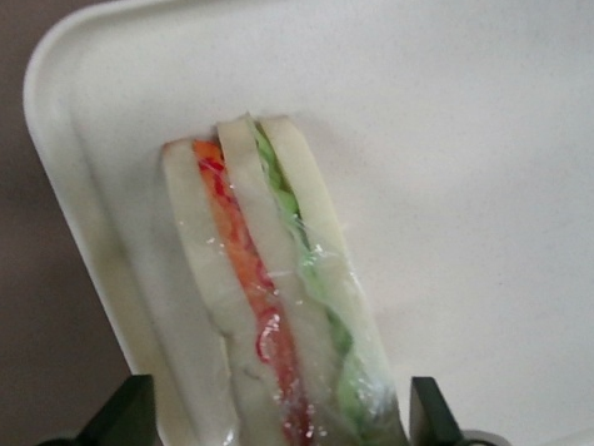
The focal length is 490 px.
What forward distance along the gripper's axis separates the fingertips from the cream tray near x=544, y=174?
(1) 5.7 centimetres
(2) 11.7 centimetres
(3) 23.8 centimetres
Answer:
(1)
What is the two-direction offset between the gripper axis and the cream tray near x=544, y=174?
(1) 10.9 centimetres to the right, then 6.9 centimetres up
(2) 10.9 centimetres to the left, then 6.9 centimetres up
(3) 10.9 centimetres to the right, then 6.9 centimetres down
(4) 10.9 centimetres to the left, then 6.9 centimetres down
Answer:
(1)
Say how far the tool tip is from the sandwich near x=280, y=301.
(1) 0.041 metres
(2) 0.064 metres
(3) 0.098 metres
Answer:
(1)
